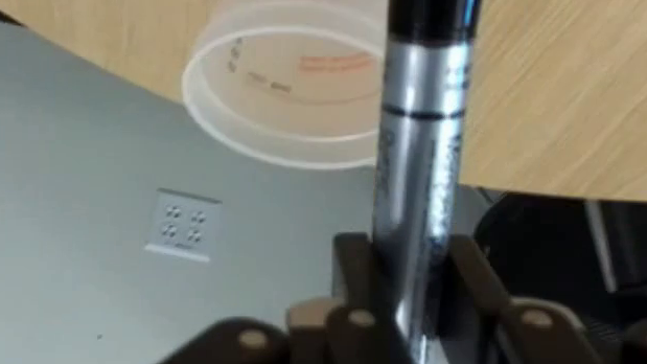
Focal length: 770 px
**How far away from the viewer does the point at (x=369, y=197) sit?
A) 3.05 m B) 2.15 m C) 1.52 m D) 4.33 m**
C) 1.52 m

**Of the point at (x=505, y=113) and the point at (x=536, y=207), which has the smaller depth?
A) the point at (x=536, y=207) B) the point at (x=505, y=113)**
B) the point at (x=505, y=113)

**Tell me which of the point at (x=56, y=114) and the point at (x=610, y=348) is more distant from the lens.
A) the point at (x=610, y=348) B) the point at (x=56, y=114)**
B) the point at (x=56, y=114)

